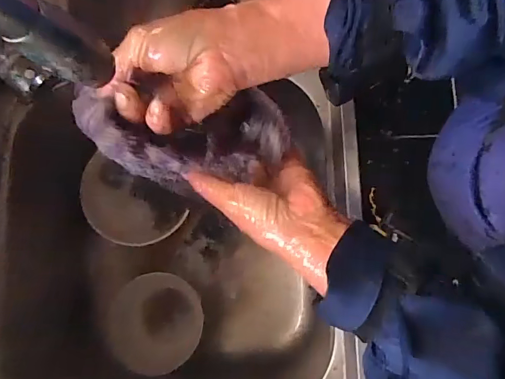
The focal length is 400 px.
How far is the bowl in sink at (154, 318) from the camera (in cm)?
54.7
